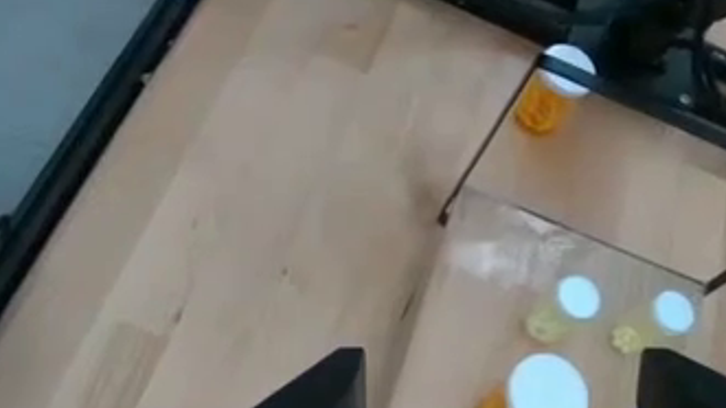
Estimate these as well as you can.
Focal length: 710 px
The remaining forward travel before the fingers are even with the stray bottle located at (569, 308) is 28.5 centimetres.
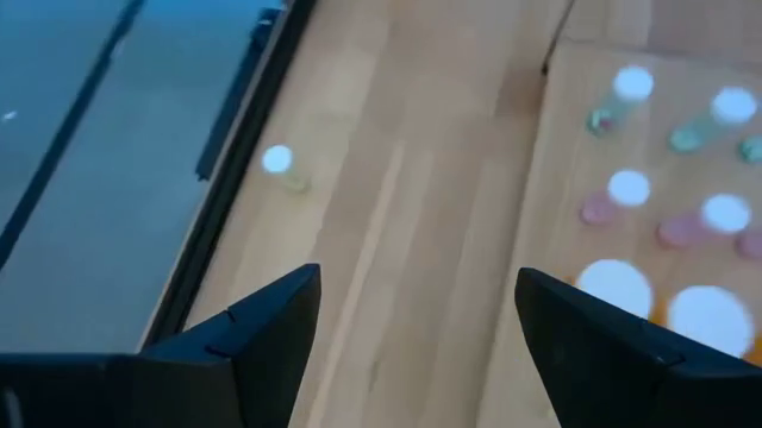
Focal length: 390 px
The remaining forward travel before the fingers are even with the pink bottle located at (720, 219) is 14.6 centimetres.
